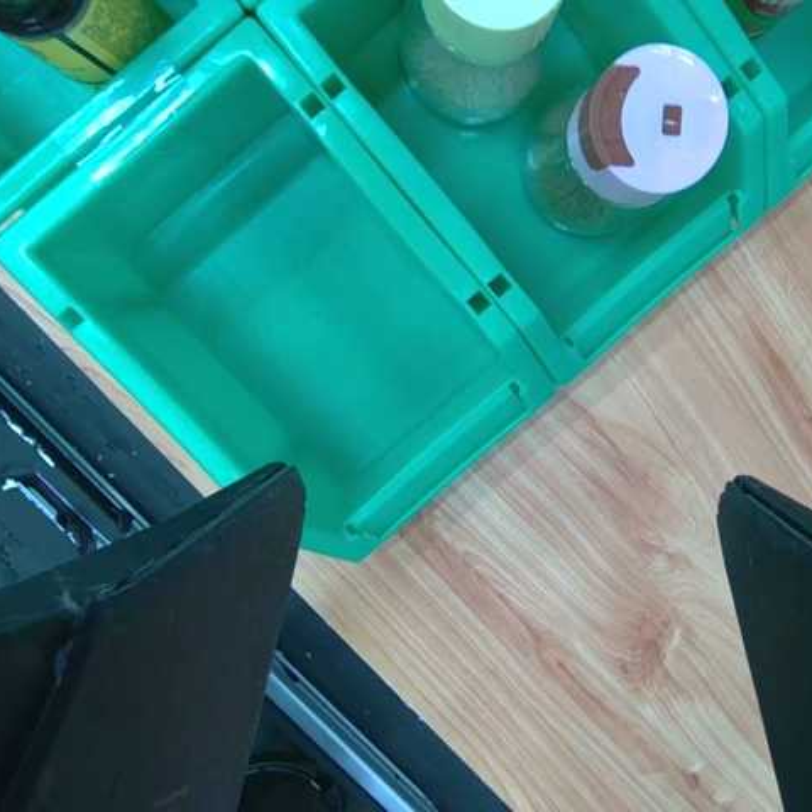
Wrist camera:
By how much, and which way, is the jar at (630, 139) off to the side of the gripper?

1.5 in right, approximately.

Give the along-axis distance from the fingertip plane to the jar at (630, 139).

5.2 in.

